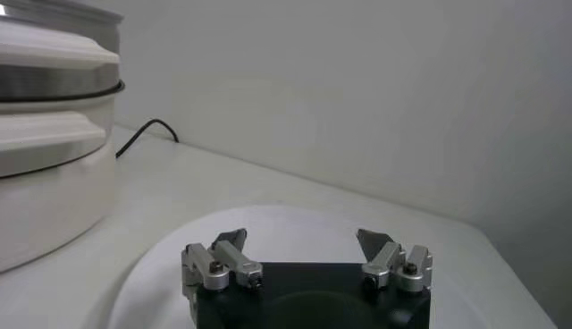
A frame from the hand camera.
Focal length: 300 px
[request] Along the viewing direction, how far away is pixel (x=556, y=29)?
A) 22 cm
B) 42 cm
[reply] B
[request] Relative to pixel (x=286, y=237), how far back does pixel (x=500, y=212) sit?
A) 16 cm
B) 11 cm
C) 7 cm
D) 23 cm
[reply] A
[request] Does pixel (x=29, y=176) appear closer to the camera than pixel (x=479, y=21) in this picture?
A) Yes
B) No
[reply] A
[request] I need to know if pixel (x=376, y=42) is closer than 40 cm to the camera.
A) No
B) Yes
[reply] A
